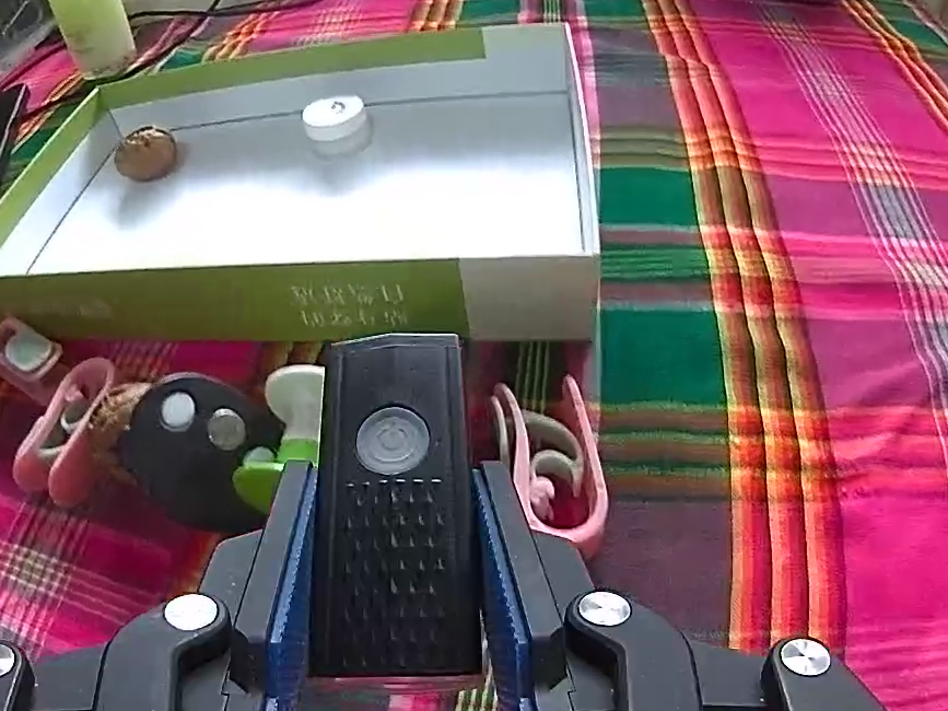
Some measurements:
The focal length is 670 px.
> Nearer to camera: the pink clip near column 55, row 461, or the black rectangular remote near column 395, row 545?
the black rectangular remote
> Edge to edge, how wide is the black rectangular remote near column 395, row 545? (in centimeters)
2.6 centimeters
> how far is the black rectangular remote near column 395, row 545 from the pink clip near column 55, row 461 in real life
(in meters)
0.131 meters
